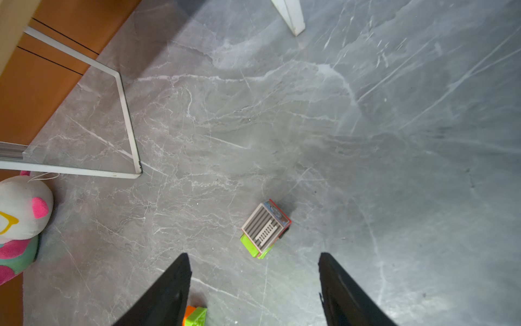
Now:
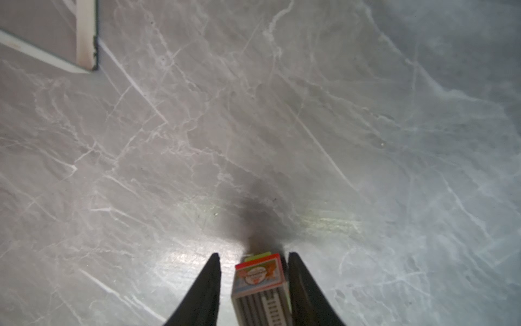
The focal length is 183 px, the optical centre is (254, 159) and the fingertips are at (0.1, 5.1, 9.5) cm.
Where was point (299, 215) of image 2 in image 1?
[230, 179]
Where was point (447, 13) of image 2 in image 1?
[245, 51]
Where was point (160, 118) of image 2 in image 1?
[165, 175]
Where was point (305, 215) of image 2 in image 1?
[233, 177]
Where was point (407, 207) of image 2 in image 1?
[278, 138]
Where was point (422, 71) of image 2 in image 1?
[249, 78]
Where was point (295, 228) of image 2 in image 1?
[232, 187]
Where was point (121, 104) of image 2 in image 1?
[152, 179]
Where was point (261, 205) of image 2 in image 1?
[213, 186]
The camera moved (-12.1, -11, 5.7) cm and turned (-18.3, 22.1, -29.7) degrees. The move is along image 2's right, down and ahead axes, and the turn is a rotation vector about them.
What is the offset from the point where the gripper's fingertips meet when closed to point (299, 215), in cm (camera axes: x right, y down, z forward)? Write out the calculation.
Same point in image 1: (230, 179)
Lens distortion: small
Corrected for the turn = (230, 179) rotated by (18.3, -22.1, 29.7) degrees = (159, 83)
Parallax in x = 159 - 299 = -140 px
Pixels from centre = 159 - 254 = -95 px
Depth = (focal length * move right - pixels from centre * move ahead) / parallax = (183 * (-12.1) - (-95) * 5.7) / (-140) = (-2214.3 - (-541.5)) / (-140) = -1672.8 / (-140) = 11.9 cm
Right of the camera ~ 2.9 cm
Down from the camera ~ 3.4 cm
Offset = (right, down, depth) - fingertips = (2.9, 3.4, 11.9) - (0.1, 5.1, 9.5) = (2.8, -1.7, 2.4) cm
Is that point where the fingertips would close? no
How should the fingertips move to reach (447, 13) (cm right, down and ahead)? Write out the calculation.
Same point in image 1: (245, 51)
Lens distortion: small
Corrected for the turn = (245, 51) rotated by (18.3, -22.1, 29.7) degrees = (254, -61)
Parallax in x = 254 - 447 = -193 px
Pixels from centre = 254 - 254 = 0 px
Depth = (focal length * move right - pixels from centre * move ahead) / parallax = (183 * (-12.1) - 0 * 5.7) / (-193) = (-2214.3 - 0) / (-193) = -2214.3 / (-193) = 11.5 cm
Right of the camera ~ 12.2 cm
Down from the camera ~ -8.6 cm
Offset = (right, down, depth) - fingertips = (12.2, -8.6, 11.5) - (0.1, 5.1, 9.5) = (12.1, -13.7, 2.0) cm
Is that point where the fingertips would close? no
